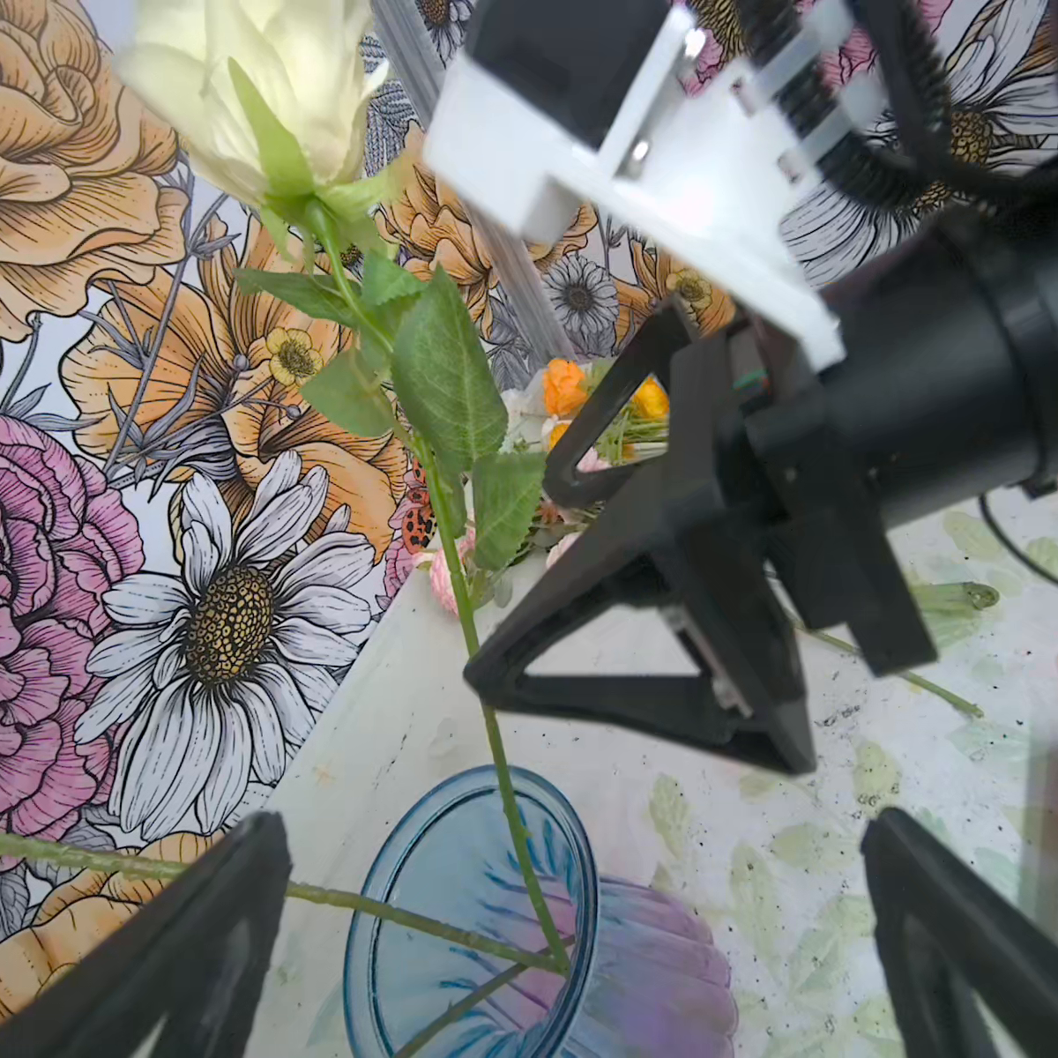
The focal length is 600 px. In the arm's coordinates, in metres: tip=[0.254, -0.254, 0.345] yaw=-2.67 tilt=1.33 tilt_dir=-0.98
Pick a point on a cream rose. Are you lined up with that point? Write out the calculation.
Cream rose: pixel (264, 81)
Going straight down, the gripper lands: below the image
Error right in the image ≈ -0.052 m
Error up in the image ≈ 0.175 m
Image right, in the arm's axes = (cos(yaw), sin(yaw)) = (cos(-2.67), sin(-2.67)) = (-0.891, -0.454)
Image up, in the arm's axes = (-sin(yaw), cos(yaw)) = (0.454, -0.891)
Move = error right × image right + error up × image up = -0.052 × (-0.891, -0.454) + 0.175 × (0.454, -0.891) = (0.126, -0.132) m
Goal = tip + move = (0.254, -0.254) + (0.126, -0.132) = (0.380, -0.386) m
Distance to move = √(0.126² + (-0.132)²) = 0.182 m
Lined up (within 0.02 m)? 0.182 ≥ 0.02, so no
